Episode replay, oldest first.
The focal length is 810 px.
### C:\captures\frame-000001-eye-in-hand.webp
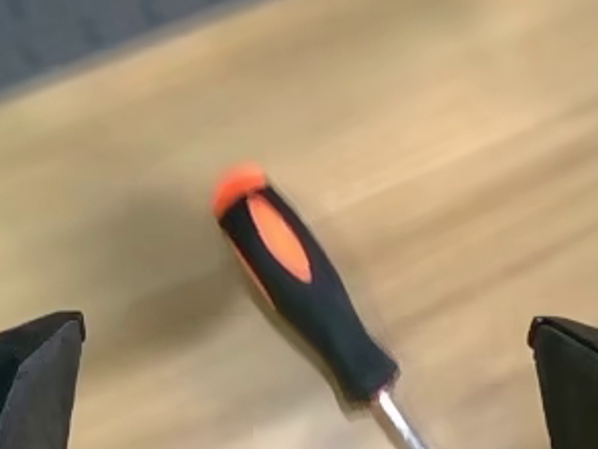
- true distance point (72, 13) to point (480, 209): 16 centimetres
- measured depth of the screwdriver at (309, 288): 25 centimetres
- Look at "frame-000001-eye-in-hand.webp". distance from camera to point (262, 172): 29 centimetres
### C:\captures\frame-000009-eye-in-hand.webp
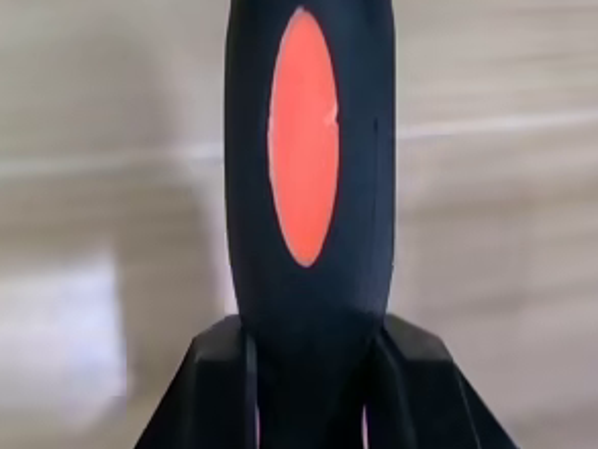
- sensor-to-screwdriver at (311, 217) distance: 12 centimetres
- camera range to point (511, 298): 22 centimetres
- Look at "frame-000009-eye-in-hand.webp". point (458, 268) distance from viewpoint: 22 centimetres
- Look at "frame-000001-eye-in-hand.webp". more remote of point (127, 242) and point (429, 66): point (429, 66)
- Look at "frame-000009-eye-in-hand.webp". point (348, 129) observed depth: 12 centimetres
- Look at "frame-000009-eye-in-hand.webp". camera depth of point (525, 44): 24 centimetres
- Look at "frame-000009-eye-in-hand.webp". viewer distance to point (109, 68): 21 centimetres
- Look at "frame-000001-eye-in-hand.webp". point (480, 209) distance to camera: 28 centimetres
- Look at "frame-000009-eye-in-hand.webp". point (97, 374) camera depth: 18 centimetres
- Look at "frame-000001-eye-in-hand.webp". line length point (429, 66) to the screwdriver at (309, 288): 11 centimetres
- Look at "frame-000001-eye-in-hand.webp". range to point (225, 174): 29 centimetres
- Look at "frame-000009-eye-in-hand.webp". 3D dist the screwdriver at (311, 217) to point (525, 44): 15 centimetres
